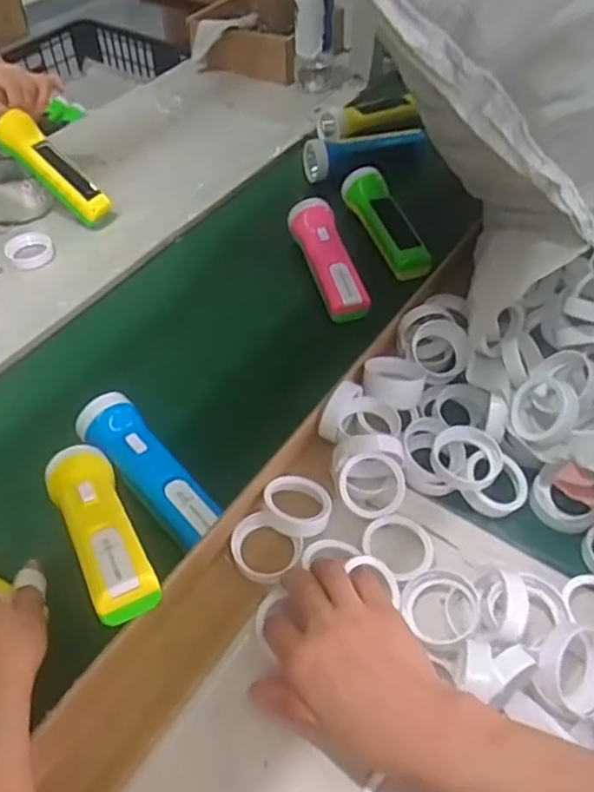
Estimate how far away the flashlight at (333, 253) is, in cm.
69.3
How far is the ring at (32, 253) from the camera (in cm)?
75.2
